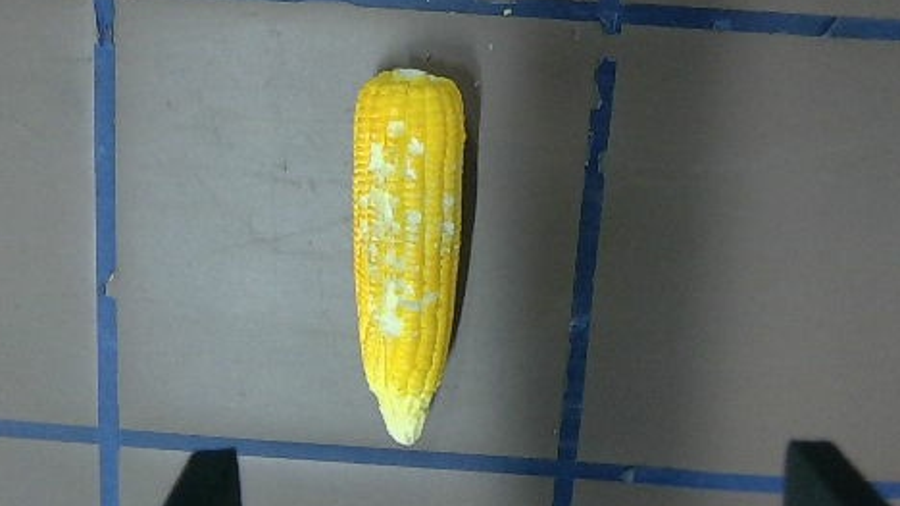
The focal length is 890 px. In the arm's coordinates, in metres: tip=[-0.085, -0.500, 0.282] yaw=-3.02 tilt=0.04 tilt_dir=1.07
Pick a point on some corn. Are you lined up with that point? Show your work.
Corn: at (412, 114)
Where the gripper would land: (476, 164)
Gap right in the picture ≈ -0.031 m
Gap up in the picture ≈ 0.034 m
Picture right, in the arm's axes = (cos(yaw), sin(yaw)) = (cos(-3.02), sin(-3.02)) = (-0.993, -0.121)
Picture up, in the arm's axes = (-sin(yaw), cos(yaw)) = (0.121, -0.993)
Move = gap right × picture right + gap up × picture up = -0.031 × (-0.993, -0.121) + 0.034 × (0.121, -0.993) = (0.035, -0.030) m
New position = tip + move = (-0.085, -0.500) + (0.035, -0.030) = (-0.050, -0.530) m
Distance to move = √(0.035² + (-0.030)²) = 0.046 m
Lined up (within 0.02 m)? 0.046 ≥ 0.02, so no
